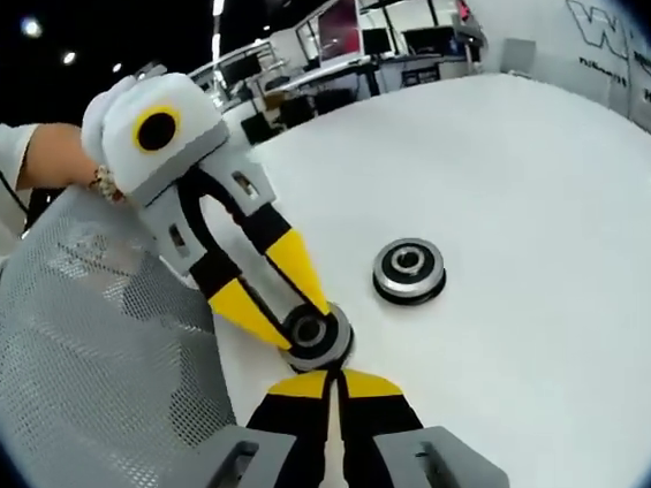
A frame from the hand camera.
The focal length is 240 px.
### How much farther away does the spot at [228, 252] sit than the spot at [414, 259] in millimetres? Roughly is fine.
Roughly 101mm farther from the camera.

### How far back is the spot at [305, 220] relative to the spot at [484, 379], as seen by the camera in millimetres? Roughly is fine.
That's about 143mm.

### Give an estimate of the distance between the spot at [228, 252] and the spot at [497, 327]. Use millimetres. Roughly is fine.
Best guess: 237mm.

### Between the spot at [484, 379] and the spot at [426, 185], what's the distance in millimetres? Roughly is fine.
About 173mm apart.

